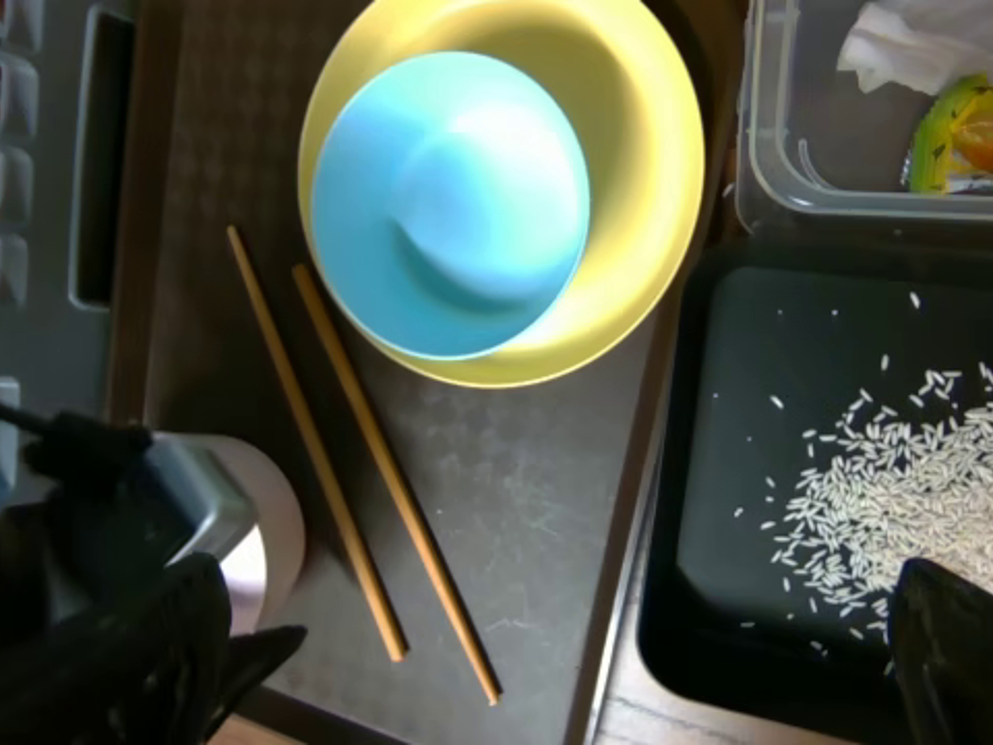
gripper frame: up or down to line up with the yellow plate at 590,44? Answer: up
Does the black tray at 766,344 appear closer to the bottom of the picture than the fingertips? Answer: no
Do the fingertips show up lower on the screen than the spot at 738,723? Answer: no
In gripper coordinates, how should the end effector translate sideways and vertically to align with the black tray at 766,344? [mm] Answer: 90 right; 37 down
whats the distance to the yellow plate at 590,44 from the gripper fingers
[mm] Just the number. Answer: 258
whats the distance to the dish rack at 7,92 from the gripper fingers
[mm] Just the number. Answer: 355
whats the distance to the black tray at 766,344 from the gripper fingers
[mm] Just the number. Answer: 215
